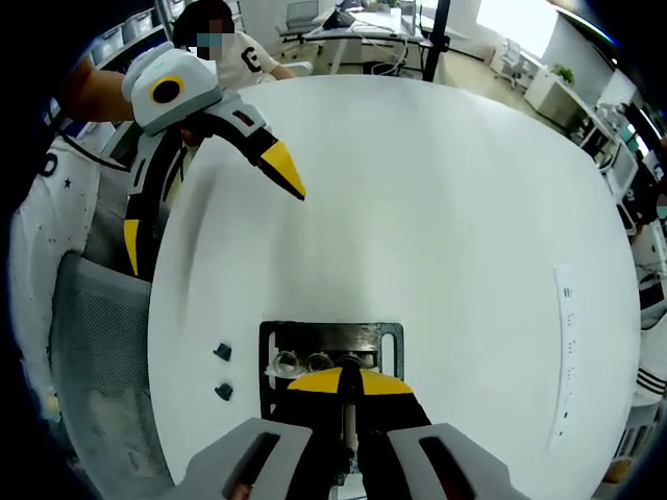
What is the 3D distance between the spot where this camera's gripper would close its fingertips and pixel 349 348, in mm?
26

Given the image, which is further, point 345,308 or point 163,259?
point 163,259

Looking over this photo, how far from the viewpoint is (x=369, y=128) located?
11.43 inches

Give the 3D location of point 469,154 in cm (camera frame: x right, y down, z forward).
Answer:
(19.7, -16.9, 27.5)

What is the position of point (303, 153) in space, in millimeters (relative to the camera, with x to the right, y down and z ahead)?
(-55, -150, 274)

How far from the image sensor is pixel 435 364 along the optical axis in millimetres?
186

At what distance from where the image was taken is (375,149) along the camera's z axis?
27.4cm

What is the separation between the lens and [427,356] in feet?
0.619

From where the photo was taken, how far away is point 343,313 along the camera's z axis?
205mm

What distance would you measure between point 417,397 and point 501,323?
124 mm

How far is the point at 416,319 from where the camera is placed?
0.201 m

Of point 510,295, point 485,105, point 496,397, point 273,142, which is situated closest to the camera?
point 273,142

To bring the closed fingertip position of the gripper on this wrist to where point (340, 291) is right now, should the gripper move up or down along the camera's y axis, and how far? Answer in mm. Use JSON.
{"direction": "up", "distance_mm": 34}

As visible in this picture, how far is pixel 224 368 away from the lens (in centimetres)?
18.7

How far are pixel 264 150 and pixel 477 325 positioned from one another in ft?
0.845

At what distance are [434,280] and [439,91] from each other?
438 millimetres

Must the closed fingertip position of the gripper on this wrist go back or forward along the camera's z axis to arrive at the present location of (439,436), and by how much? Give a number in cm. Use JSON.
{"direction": "back", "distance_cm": 7.6}

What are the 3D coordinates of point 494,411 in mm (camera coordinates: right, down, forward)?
(170, 168, 162)

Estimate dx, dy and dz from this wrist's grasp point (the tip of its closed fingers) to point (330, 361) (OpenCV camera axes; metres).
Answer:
(-0.013, 0.010, 0.022)

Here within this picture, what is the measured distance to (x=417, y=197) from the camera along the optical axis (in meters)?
0.247

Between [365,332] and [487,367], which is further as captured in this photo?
[487,367]

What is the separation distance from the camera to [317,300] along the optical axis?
210mm

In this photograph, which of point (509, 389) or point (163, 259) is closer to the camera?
point (509, 389)

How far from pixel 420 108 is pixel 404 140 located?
11.6 cm

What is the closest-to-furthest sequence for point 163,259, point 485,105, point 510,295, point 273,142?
point 273,142, point 510,295, point 163,259, point 485,105

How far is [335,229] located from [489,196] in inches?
8.66

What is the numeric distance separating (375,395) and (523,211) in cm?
33.0
